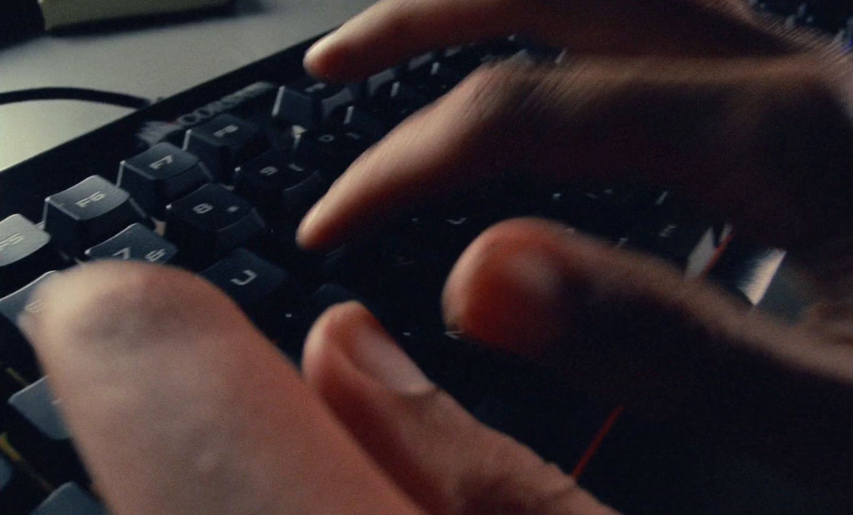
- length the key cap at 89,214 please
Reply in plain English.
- The estimate for the length of the key cap at 89,214 is 0.6 in.
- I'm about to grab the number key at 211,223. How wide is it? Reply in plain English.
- Width-wise, the number key at 211,223 comes in at 0.7 in.
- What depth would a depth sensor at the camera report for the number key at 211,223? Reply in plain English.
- Judging by eye, the number key at 211,223 is 7.8 in from the camera.
